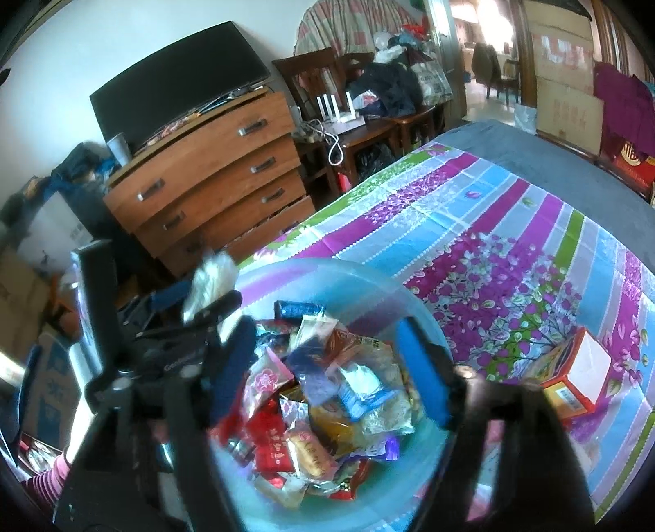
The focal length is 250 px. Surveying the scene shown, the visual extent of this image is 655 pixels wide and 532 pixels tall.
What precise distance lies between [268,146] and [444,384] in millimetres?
1064

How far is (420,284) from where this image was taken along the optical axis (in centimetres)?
42.1

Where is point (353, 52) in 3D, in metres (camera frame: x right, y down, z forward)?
(0.219, -1.478, 1.332)

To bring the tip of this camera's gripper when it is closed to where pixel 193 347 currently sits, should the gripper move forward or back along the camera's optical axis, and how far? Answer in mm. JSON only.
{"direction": "forward", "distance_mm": 27}

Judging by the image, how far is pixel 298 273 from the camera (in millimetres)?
362

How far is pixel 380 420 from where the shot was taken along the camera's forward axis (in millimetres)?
204

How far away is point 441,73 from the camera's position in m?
1.352

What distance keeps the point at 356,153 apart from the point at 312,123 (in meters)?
0.296

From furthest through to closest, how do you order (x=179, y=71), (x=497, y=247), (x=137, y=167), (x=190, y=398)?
(x=179, y=71) → (x=137, y=167) → (x=497, y=247) → (x=190, y=398)

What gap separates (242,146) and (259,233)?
0.473 metres

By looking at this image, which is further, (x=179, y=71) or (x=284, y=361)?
(x=179, y=71)

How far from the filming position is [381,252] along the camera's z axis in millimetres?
495

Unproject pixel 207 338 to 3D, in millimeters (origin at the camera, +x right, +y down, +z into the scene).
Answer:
(-84, 57, 164)

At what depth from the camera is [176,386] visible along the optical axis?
63mm

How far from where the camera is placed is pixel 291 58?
1.142 meters

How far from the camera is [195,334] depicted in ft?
0.525

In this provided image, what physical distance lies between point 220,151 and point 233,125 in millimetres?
108

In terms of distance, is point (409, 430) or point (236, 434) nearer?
point (409, 430)

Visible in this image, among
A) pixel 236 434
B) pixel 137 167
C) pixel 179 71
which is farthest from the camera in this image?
pixel 179 71

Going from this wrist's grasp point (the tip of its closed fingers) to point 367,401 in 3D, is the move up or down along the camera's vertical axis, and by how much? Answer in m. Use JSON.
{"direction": "down", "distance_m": 0.101}

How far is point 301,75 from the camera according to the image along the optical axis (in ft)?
4.026

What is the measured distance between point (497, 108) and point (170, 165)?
3818 millimetres

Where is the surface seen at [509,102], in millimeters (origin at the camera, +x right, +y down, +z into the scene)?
(2812, -2389, 2427)

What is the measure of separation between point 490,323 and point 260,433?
1.217 ft

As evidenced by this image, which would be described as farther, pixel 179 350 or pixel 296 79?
pixel 296 79

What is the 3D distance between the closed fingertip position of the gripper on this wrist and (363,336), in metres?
0.221

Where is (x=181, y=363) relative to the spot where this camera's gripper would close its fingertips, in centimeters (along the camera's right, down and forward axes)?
(-10.0, 3.6, 1.6)
